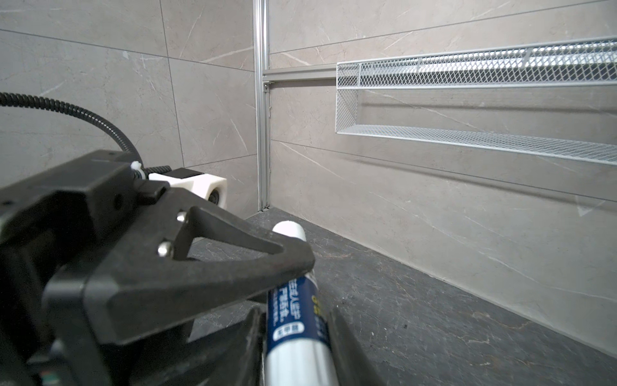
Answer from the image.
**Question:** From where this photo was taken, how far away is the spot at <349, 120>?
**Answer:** 0.516 meters

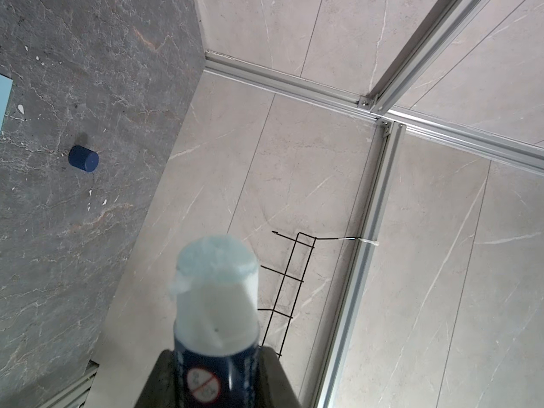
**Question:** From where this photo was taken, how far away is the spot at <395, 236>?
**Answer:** 0.703 meters

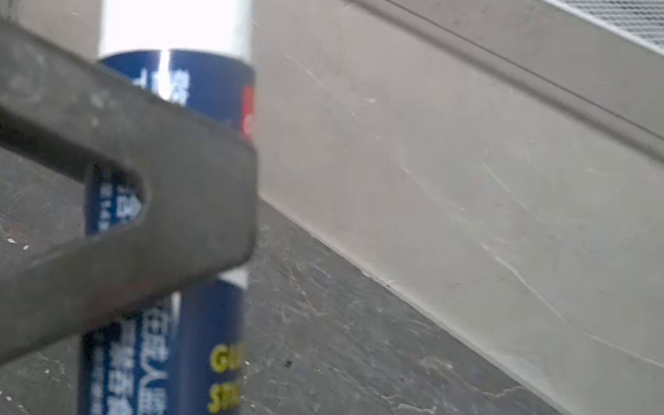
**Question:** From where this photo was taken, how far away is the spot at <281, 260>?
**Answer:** 0.592 meters

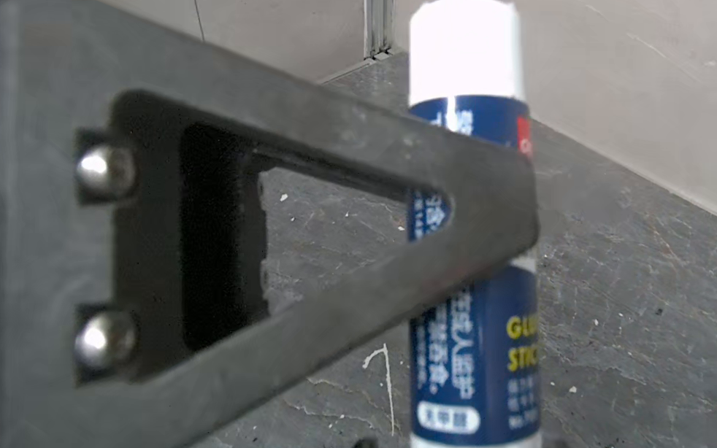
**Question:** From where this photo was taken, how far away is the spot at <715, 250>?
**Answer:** 0.454 meters

